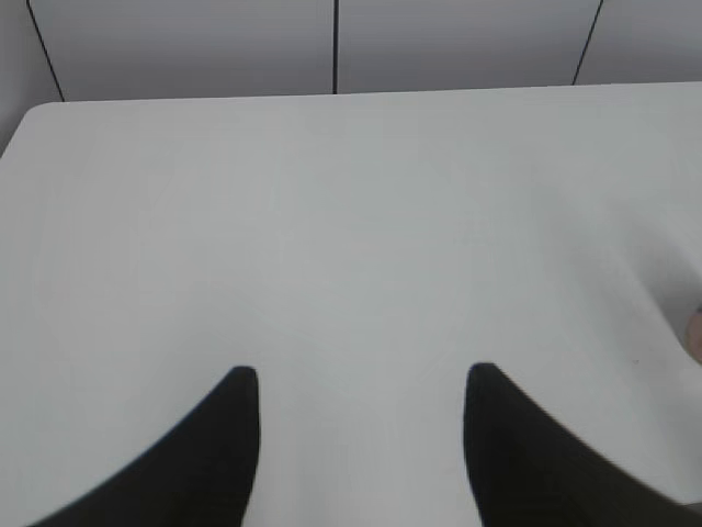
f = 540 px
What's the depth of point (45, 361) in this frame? Maybe 13.2 in.
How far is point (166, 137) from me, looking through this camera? About 20.4 in from the camera.
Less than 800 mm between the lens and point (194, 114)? Yep.
